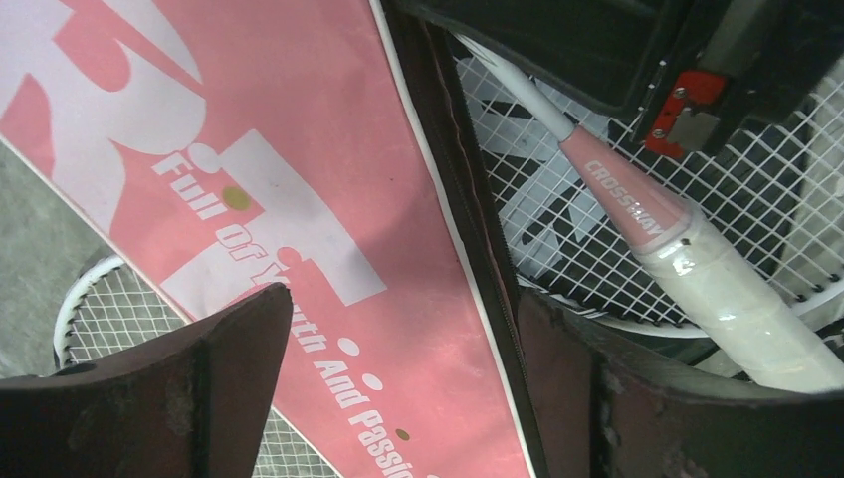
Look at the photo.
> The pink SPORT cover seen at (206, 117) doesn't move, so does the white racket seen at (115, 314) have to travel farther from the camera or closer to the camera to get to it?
Closer
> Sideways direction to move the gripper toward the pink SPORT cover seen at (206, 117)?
Left
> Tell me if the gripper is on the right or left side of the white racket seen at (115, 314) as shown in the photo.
Right
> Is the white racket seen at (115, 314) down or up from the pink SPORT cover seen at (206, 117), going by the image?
Down
